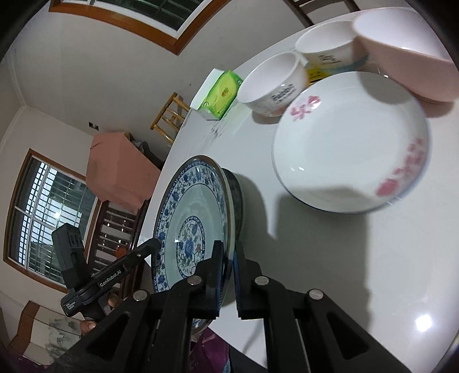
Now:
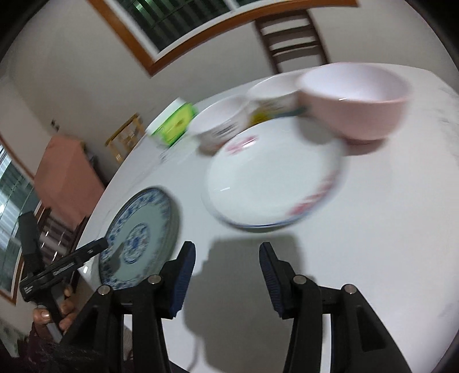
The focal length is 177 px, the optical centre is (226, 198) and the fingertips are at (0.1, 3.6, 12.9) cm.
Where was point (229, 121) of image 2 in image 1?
[285, 83]
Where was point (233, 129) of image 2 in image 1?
[291, 91]
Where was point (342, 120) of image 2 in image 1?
[413, 75]
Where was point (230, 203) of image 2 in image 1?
[303, 180]
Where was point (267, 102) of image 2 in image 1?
[320, 55]
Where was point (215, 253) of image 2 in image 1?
[289, 243]
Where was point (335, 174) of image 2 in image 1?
[418, 143]
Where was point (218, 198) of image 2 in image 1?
[288, 174]
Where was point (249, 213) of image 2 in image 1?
[328, 194]
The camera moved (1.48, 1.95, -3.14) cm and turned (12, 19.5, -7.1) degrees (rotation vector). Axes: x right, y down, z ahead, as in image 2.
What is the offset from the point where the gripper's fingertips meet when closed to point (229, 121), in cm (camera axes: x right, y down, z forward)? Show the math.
Same point in image 1: (285, 83)
Lens distortion: too large to triangulate
Estimated depth ≈ 23.3 cm
Right of the camera ≈ 0.4 cm
Down from the camera ≈ -10.8 cm
From the fingertips = (right, down, depth) - fingertips = (0.4, -10.8, 23.3) - (0.1, 3.6, 12.9) = (0.3, -14.4, 10.4) cm
Between the fingers? no
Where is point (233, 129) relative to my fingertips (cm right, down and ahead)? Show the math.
Same point in image 1: (291, 91)
Lens distortion: too large to triangulate
Estimated depth ≈ 24.3 cm
Right of the camera ≈ 0.9 cm
Down from the camera ≈ -10.0 cm
From the fingertips = (right, down, depth) - fingertips = (0.9, -10.0, 24.3) - (0.1, 3.6, 12.9) = (0.8, -13.6, 11.4) cm
Between the fingers? no
